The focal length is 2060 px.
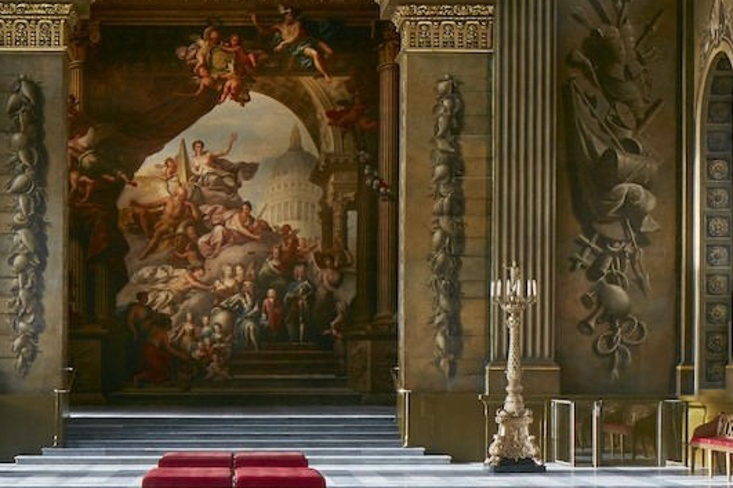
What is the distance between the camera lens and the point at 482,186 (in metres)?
29.2

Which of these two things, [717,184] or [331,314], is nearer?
[717,184]

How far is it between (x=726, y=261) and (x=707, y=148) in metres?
1.55

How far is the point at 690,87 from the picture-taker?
29.1 m

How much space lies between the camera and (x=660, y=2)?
96.7 feet

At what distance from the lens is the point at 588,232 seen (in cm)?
2924

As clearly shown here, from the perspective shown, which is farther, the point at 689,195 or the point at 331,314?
the point at 331,314

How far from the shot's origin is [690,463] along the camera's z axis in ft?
88.5

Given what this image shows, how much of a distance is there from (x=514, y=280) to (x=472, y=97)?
3.97 m

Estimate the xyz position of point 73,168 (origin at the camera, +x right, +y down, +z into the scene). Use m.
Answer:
(-5.76, -1.47, 40.30)

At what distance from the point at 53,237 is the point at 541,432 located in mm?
7284

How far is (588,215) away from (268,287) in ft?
40.8

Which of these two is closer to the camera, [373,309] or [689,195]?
[689,195]

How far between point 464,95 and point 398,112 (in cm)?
1058

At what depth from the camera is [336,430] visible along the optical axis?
103 ft

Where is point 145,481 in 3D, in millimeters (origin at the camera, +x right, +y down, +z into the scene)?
(-1551, 1670, 14511)

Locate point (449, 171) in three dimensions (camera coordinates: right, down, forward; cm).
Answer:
(116, -102, 2906)

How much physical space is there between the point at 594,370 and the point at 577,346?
40 cm

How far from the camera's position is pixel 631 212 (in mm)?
29368

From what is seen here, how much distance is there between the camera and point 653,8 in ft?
96.7

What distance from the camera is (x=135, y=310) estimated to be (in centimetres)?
4045
